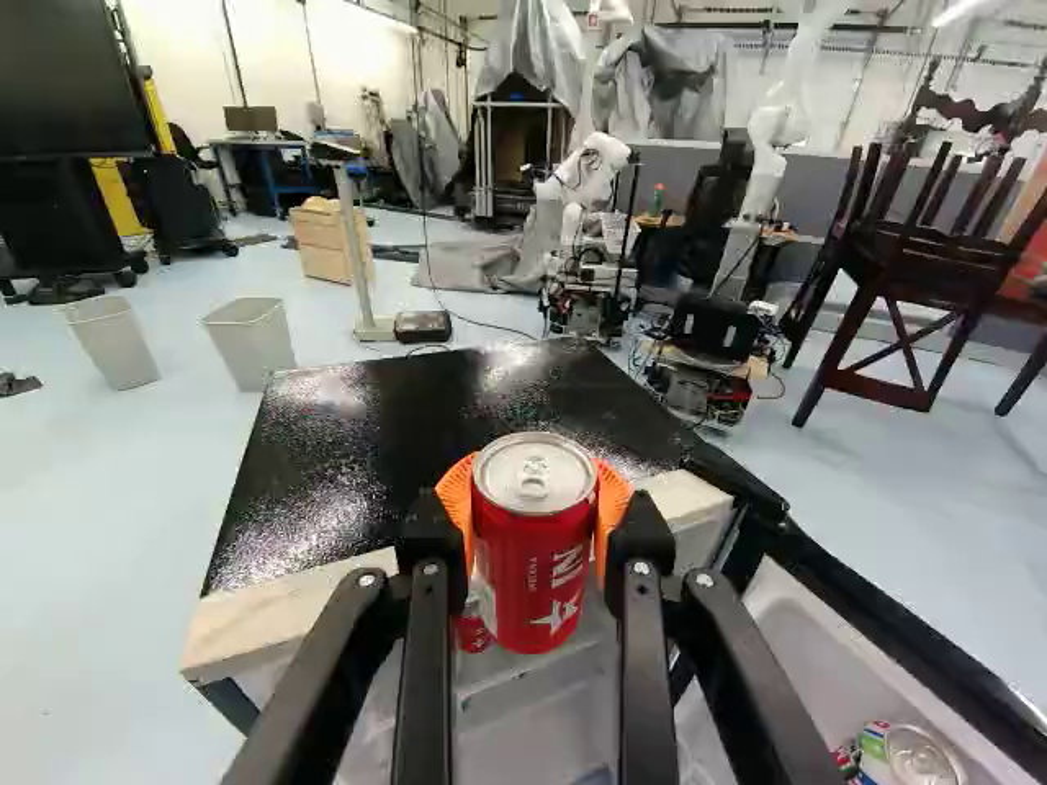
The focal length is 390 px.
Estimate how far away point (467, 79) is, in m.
7.15
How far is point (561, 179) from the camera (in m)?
2.17
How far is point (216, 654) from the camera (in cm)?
24.4
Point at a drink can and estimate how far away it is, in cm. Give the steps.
Pixel: (900, 753)
Opposite edges: (861, 753), (952, 753)
Apparent size = 952 - 861 = 91 px
Real size: about 6.1 cm
Depth = focal length * real size / apparent size = 390 * 6.1 / 91 = 26.1 cm
